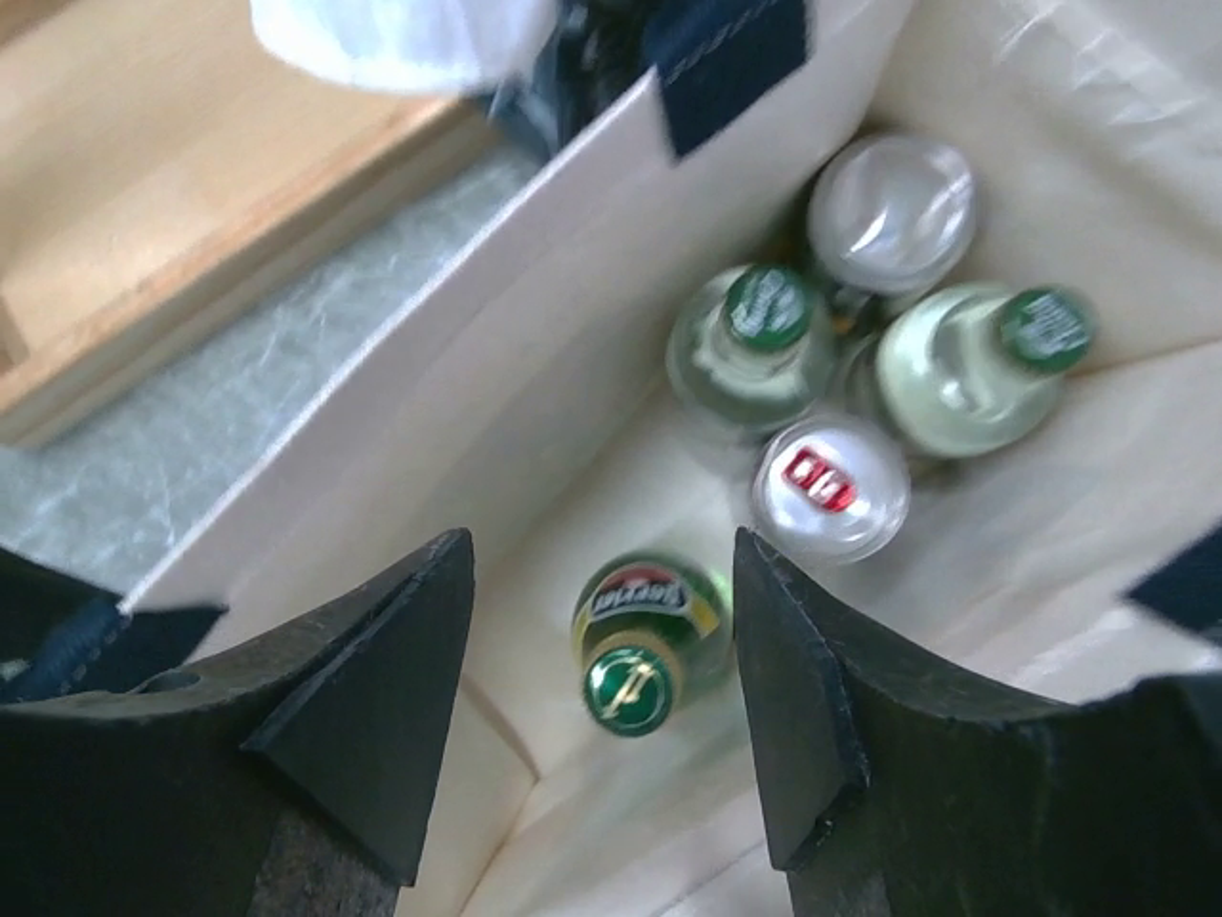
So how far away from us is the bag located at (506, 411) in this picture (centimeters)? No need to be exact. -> 25 centimeters
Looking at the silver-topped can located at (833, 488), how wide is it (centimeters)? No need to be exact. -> 5 centimeters
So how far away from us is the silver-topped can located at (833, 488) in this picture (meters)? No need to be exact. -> 0.26 meters
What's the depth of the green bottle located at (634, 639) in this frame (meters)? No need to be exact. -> 0.22 meters
